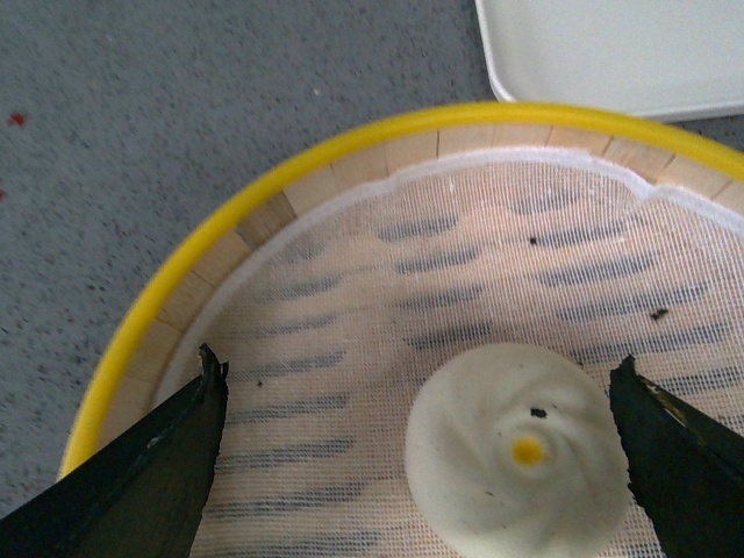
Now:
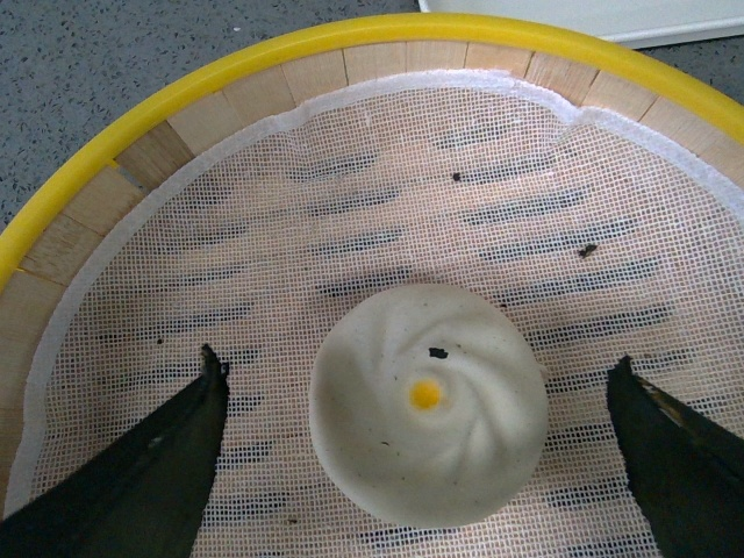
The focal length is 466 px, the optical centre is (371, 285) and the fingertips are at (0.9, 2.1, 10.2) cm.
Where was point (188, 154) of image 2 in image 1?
[293, 215]
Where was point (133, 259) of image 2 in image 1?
[237, 308]
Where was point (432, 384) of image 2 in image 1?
[534, 442]
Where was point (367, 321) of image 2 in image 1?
[466, 378]
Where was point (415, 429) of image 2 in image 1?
[518, 482]
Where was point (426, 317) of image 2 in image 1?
[522, 378]
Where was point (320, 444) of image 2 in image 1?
[421, 490]
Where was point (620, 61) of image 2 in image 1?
[694, 149]
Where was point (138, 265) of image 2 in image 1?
[242, 314]
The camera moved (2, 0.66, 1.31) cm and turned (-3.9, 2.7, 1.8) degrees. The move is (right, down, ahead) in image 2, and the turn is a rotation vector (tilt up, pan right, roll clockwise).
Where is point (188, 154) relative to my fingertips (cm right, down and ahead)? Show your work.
Match in image 1: (293, 215)
Lens distortion: small
Corrected for the turn = (293, 215) rotated by (3.9, -2.7, -1.8) degrees = (266, 184)
Parallax in x = 266 - 188 = 78 px
Pixels from centre = 266 - 371 = -105 px
Depth = (focal length · move right - pixels from centre · move ahead) / parallax = (466 · 2 - (-105) · 1.31) / 78 = (932 - (-137.55)) / 78 = 1069.55 / 78 = 13.7 cm
Right of the camera = (x - centre x) · depth / focal length = (188 - 371) · 13.7 / 466 = -5.4 cm
Down from the camera = (y - centre y) · depth / focal length = (154 - 285) · 13.7 / 466 = -3.9 cm
Offset = (right, down, depth) - fingertips = (-5.4, -3.9, 13.7) - (0.9, 2.1, 10.2) = (-6.3, -6.0, 3.5) cm
Would closing now pinch that exact spot? no
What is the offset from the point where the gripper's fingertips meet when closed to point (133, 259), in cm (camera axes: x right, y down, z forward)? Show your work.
Match in image 1: (237, 308)
Lens distortion: small
Corrected for the turn = (237, 308) rotated by (3.9, -2.7, -1.8) degrees = (213, 281)
Parallax in x = 213 - 133 = 80 px
Pixels from centre = 213 - 371 = -158 px
Depth = (focal length · move right - pixels from centre · move ahead) / parallax = (466 · 2 - (-158) · 1.31) / 80 = (932 - (-206.98)) / 80 = 1138.98 / 80 = 14.2 cm
Right of the camera = (x - centre x) · depth / focal length = (133 - 371) · 14.2 / 466 = -7.3 cm
Down from the camera = (y - centre y) · depth / focal length = (259 - 285) · 14.2 / 466 = -0.8 cm
Offset = (right, down, depth) - fingertips = (-7.3, -0.8, 14.2) - (0.9, 2.1, 10.2) = (-8.2, -2.9, 4.0) cm
Would closing now pinch that exact spot? no
